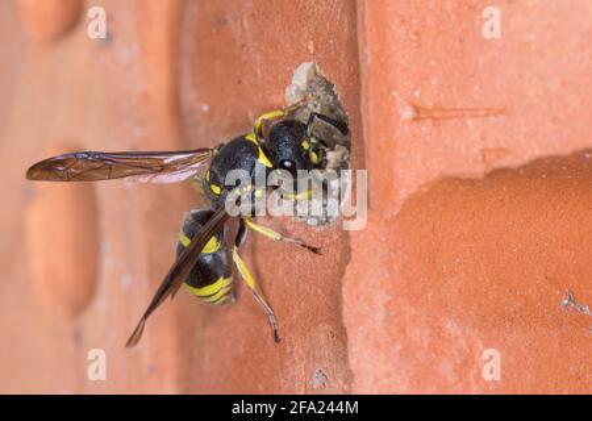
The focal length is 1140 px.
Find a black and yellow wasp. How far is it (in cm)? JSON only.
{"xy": [205, 222], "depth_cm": 5.7}
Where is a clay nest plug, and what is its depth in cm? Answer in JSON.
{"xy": [324, 140], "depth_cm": 5.4}
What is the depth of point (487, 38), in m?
0.046
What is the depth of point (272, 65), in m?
0.056
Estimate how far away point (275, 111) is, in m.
0.056
